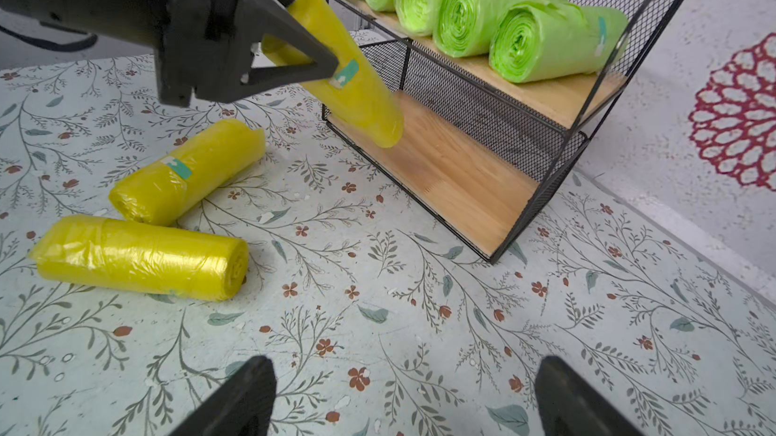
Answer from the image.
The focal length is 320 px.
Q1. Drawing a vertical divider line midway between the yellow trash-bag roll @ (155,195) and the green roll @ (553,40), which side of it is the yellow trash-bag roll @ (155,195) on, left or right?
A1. left

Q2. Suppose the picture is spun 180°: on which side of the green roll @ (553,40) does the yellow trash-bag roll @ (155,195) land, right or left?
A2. right

